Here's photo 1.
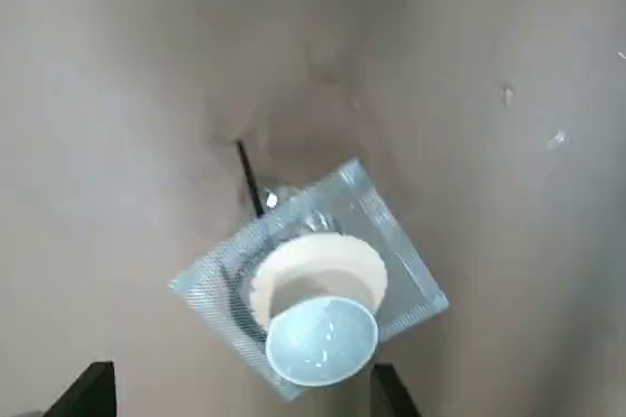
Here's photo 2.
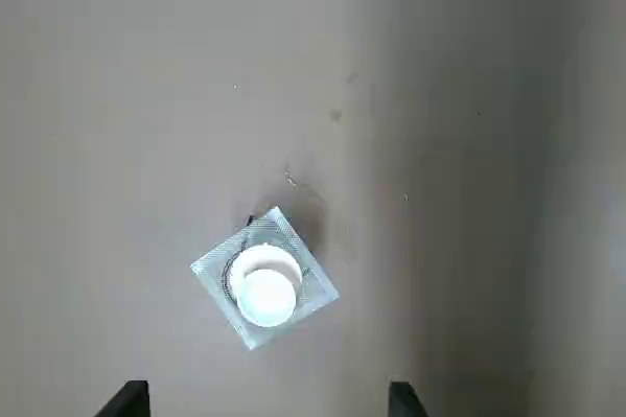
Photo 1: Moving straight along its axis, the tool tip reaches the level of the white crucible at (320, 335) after 3.7 inches.
